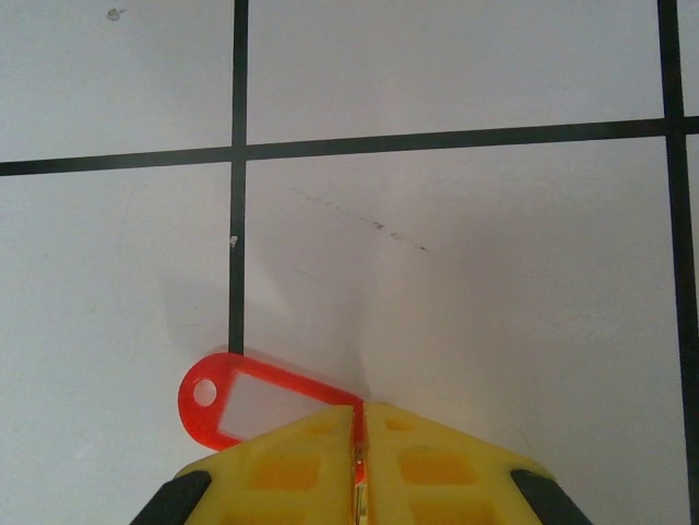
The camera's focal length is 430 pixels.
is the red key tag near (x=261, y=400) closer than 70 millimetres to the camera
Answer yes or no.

no

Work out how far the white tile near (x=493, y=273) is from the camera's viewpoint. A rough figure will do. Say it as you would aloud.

ninety-six millimetres

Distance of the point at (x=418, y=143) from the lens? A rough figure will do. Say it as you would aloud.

one hundred one millimetres

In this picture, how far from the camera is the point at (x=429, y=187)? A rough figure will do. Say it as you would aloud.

one hundred millimetres

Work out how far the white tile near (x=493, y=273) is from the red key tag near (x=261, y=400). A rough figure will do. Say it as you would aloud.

sixty-one millimetres

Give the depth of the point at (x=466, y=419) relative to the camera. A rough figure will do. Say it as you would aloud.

ninety-four millimetres

